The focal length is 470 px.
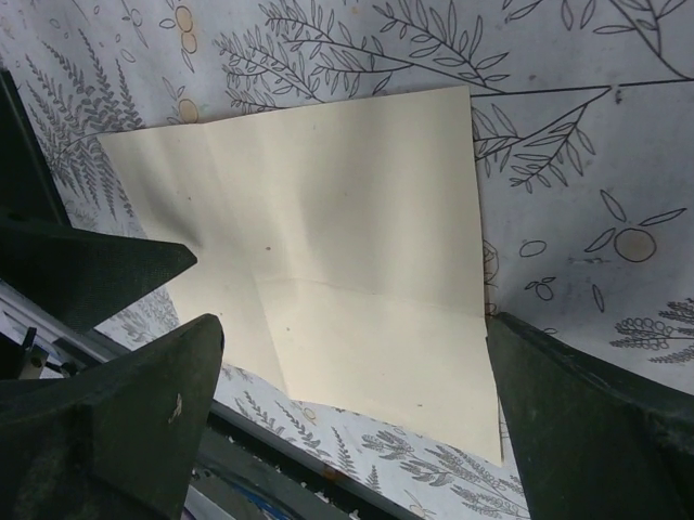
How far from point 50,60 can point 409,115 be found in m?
0.221

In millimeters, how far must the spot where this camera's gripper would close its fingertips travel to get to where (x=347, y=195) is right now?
46

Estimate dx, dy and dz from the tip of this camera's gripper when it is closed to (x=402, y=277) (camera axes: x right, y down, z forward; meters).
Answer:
(0.017, -0.014, 0.018)

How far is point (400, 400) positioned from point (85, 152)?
229 millimetres

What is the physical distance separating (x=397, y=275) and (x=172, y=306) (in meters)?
0.184

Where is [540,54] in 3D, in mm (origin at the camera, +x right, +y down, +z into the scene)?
(45, -48, 108)

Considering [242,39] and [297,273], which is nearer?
[242,39]

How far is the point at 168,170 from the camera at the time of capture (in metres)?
0.230

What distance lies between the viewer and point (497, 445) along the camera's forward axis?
0.175 metres

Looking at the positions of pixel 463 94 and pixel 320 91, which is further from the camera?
pixel 320 91

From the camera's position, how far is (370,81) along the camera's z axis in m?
0.139

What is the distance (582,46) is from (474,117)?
0.100 ft

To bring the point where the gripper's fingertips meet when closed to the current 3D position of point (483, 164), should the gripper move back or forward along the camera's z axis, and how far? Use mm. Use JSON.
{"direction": "back", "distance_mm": 20}

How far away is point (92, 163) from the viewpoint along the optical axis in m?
0.277

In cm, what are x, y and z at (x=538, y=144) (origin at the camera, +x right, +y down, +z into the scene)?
(4.9, -2.9, 11.8)

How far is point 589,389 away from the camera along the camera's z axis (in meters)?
0.083

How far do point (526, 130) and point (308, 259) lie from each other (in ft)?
0.339

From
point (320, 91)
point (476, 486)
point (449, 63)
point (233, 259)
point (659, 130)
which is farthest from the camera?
point (233, 259)

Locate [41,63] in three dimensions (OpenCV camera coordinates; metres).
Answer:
(-0.168, -0.109, 0.261)

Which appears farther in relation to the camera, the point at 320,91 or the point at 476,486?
the point at 476,486

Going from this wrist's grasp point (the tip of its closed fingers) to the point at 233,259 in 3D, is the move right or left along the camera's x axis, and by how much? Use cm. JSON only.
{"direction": "left", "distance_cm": 5.8}

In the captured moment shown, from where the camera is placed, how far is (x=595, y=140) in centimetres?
10.9

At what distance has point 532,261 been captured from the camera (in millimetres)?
133

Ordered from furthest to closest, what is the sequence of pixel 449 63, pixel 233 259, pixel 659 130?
pixel 233 259 → pixel 449 63 → pixel 659 130

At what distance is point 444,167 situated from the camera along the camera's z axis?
0.137 metres

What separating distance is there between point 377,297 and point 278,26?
3.92 inches

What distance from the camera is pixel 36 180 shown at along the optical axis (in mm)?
321
